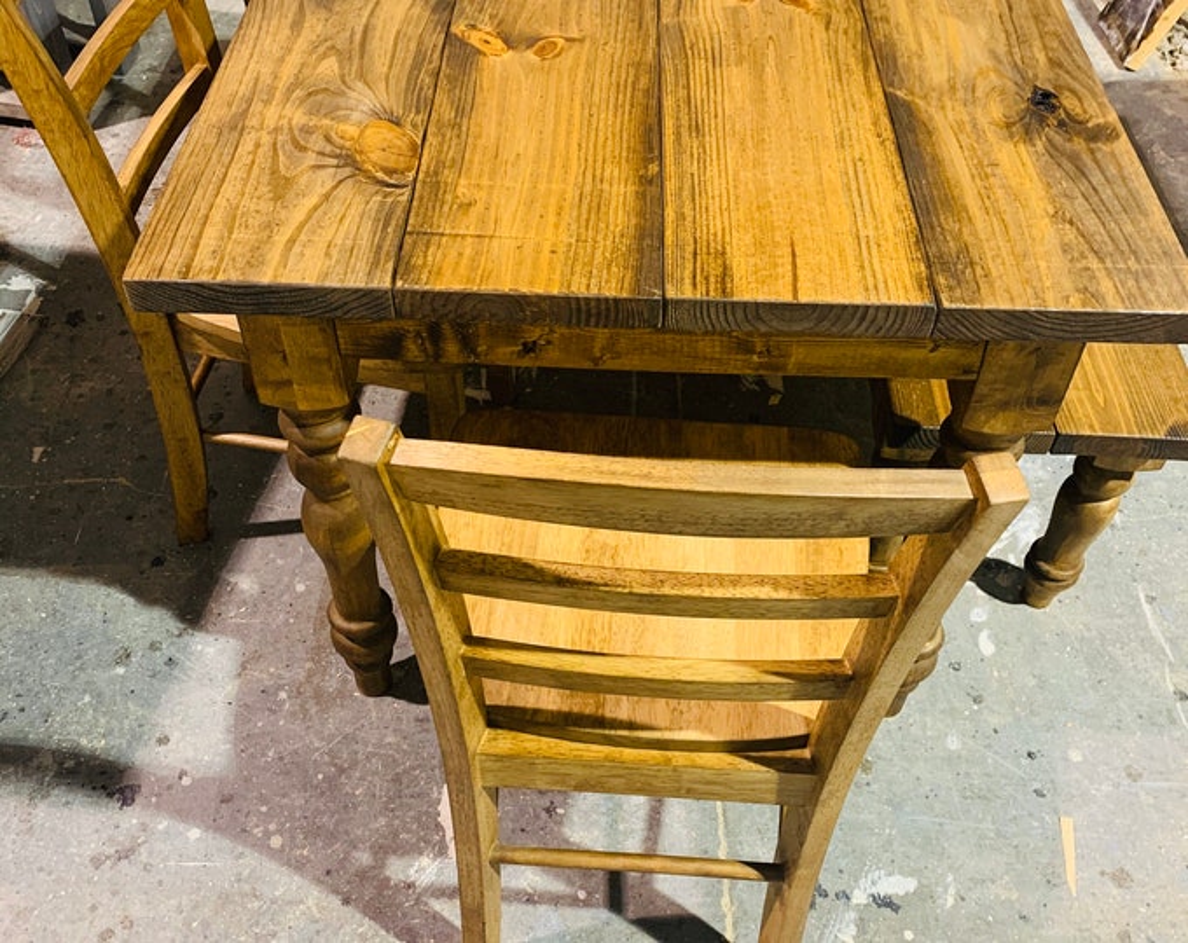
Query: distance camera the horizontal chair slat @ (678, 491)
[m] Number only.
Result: 1.095
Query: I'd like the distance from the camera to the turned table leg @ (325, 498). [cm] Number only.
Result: 172.9
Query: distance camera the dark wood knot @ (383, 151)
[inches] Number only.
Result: 61.2
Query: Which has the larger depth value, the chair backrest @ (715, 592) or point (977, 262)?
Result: point (977, 262)
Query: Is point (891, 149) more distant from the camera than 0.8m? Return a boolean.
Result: True
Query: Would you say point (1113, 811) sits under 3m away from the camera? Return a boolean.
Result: True
